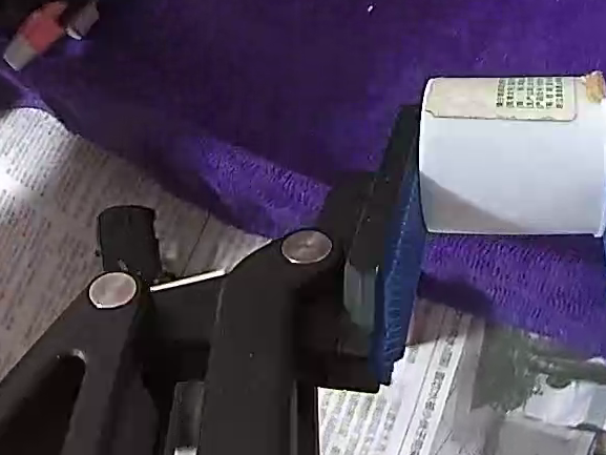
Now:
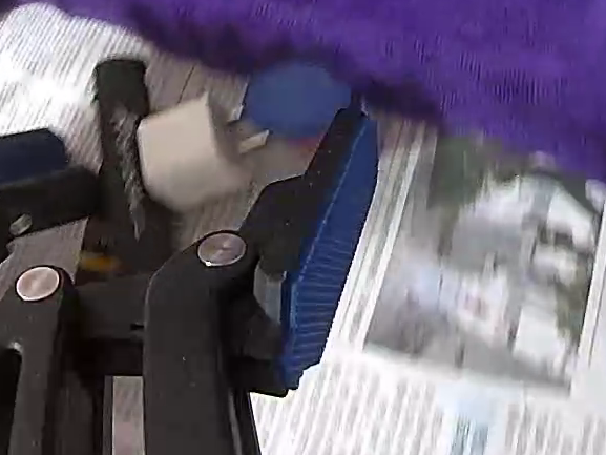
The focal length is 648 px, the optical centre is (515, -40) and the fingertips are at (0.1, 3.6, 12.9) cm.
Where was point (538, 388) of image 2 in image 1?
out of view
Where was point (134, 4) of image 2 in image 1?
[143, 133]
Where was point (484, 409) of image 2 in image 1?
out of view
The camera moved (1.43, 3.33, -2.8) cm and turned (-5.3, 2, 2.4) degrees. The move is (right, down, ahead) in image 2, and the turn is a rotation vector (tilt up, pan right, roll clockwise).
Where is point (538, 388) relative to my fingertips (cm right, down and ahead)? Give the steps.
In image 1: out of view, so can't triangulate
Depth by eye ~ 14.7 cm
Right of the camera ~ 0.6 cm
Down from the camera ~ 11.5 cm
Offset = (right, down, depth) - fingertips = (0.6, 11.5, 14.7) - (0.1, 3.6, 12.9) = (0.5, 7.9, 1.8) cm
Between the fingers? no
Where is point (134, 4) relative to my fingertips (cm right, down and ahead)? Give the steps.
In image 1: (143, 133)
Lens distortion: too large to triangulate
Depth by eye ~ 20.8 cm
Right of the camera ~ -14.0 cm
Down from the camera ~ 1.6 cm
Offset = (right, down, depth) - fingertips = (-14.0, 1.6, 20.8) - (0.1, 3.6, 12.9) = (-14.1, -2.0, 7.9) cm
Between the fingers? no
